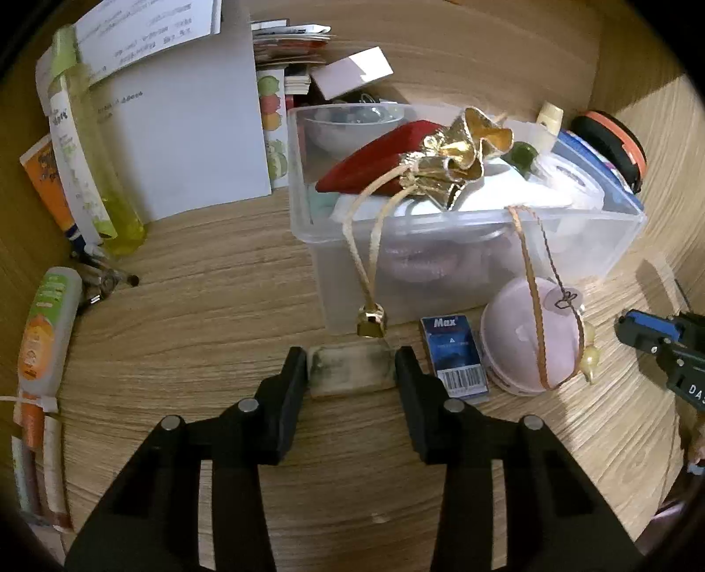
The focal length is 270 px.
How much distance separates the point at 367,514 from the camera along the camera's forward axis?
0.084 meters

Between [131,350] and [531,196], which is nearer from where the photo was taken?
[531,196]

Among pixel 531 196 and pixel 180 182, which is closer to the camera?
pixel 531 196

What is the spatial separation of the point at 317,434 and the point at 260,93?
232 millimetres

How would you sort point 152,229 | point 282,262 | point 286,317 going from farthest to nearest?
point 152,229, point 282,262, point 286,317

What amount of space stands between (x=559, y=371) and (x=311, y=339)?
125 millimetres

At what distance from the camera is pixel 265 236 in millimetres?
187

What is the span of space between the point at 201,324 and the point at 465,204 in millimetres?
148

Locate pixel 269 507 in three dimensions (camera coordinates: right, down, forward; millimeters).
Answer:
(-36, 96, 83)

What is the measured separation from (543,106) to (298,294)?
1.483ft

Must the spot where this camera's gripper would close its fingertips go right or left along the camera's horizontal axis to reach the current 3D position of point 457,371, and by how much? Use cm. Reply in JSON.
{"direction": "right", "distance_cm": 5.1}

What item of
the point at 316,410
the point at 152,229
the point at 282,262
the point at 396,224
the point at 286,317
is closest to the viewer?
the point at 396,224

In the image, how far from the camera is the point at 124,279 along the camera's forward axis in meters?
0.154

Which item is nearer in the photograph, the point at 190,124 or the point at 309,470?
the point at 309,470

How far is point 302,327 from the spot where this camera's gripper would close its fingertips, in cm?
3.2

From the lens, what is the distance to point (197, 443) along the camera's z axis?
0.061 meters

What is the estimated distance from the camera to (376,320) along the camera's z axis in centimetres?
8.3

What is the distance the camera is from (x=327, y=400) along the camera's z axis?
0.118 meters

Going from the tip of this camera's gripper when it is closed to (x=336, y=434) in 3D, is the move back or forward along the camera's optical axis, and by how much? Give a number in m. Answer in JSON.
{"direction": "back", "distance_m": 0.023}

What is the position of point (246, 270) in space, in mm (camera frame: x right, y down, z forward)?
(-69, -10, 167)

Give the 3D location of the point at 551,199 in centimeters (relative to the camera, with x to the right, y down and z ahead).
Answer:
(8.8, -3.8, 9.2)

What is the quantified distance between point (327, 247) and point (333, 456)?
0.289 feet

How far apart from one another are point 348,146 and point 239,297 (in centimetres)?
16.3

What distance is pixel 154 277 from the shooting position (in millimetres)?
161

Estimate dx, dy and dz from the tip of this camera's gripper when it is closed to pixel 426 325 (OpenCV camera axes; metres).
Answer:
(0.038, -0.013, 0.006)

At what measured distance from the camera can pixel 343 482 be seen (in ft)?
0.307

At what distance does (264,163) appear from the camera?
0.201m
